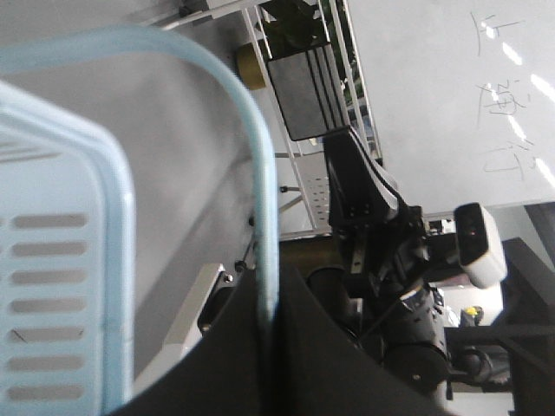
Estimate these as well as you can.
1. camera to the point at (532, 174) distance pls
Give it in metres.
1.87
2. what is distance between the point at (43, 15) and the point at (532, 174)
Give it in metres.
1.97
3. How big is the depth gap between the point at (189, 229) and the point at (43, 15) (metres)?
0.52
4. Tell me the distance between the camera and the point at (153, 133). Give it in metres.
1.69
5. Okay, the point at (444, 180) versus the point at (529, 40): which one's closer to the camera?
point at (529, 40)
